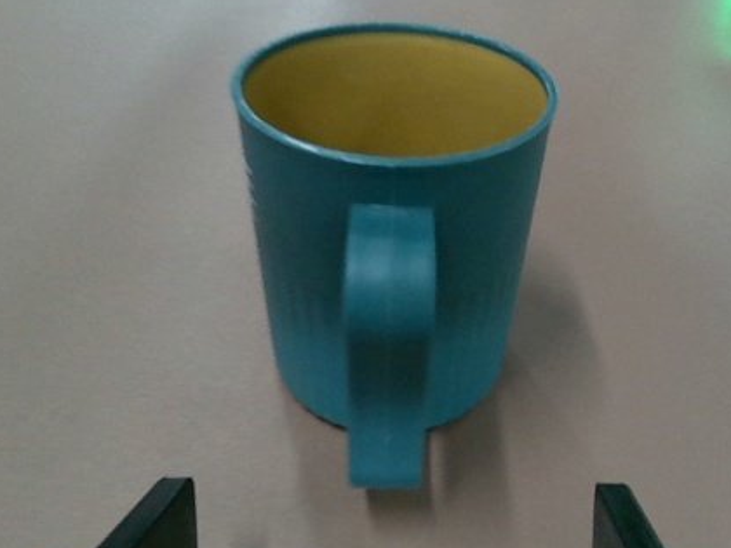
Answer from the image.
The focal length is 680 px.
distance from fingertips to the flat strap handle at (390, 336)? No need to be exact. approx. 5 centimetres
